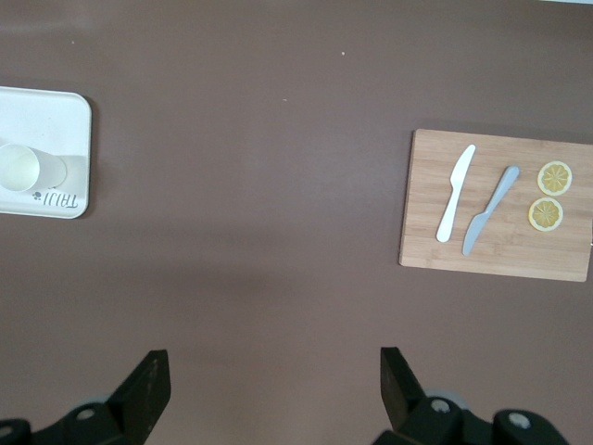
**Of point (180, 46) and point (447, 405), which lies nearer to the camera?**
Point (447, 405).

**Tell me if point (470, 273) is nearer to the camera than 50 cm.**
Nope.

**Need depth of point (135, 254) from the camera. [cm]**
65 cm.

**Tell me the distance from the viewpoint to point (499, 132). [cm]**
62 cm.

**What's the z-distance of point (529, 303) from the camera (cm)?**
64 cm.

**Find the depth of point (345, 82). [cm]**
61 cm.

